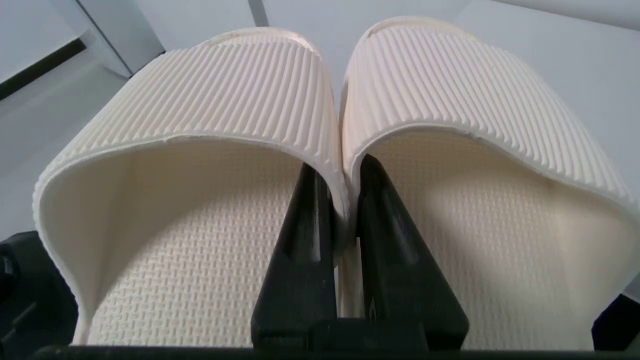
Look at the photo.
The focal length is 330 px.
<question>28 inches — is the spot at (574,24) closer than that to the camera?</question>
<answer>yep</answer>
